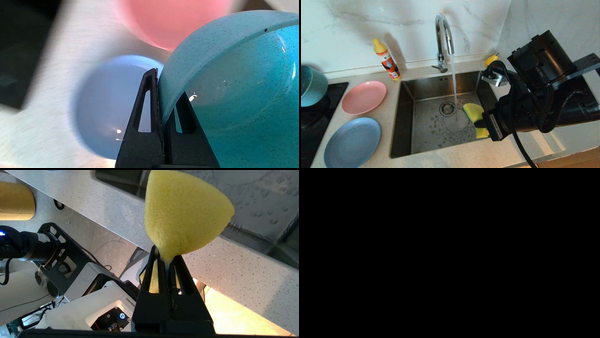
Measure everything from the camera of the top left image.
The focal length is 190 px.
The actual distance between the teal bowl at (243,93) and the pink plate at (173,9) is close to 23 centimeters.
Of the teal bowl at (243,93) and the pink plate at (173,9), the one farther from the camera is the pink plate.
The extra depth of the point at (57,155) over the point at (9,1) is 7 centimeters.
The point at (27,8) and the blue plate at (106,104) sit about 18 centimeters from each other.
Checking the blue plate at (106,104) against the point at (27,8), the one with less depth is the point at (27,8).
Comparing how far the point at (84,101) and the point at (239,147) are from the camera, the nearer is the point at (239,147).
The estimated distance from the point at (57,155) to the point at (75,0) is 26 centimeters.
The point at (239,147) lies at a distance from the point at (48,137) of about 28 centimeters.
